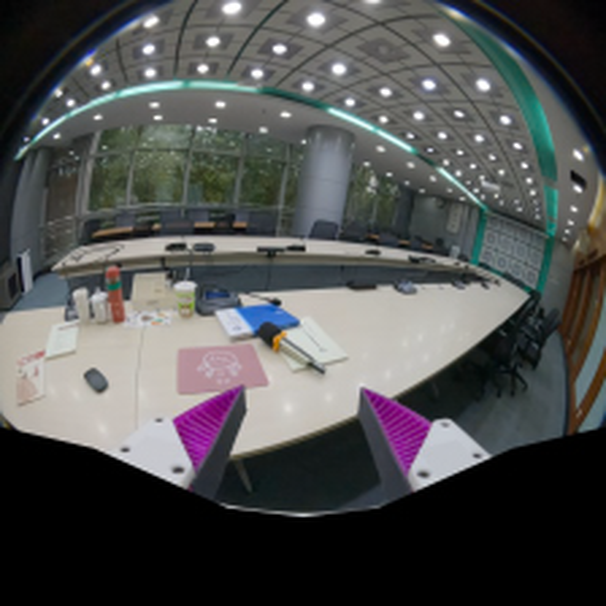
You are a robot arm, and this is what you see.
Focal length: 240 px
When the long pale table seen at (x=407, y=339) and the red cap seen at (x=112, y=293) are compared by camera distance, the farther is the long pale table.
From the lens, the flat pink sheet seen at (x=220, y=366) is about 0.66 m away.
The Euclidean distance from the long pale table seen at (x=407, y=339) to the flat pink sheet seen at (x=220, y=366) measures 0.79 m.
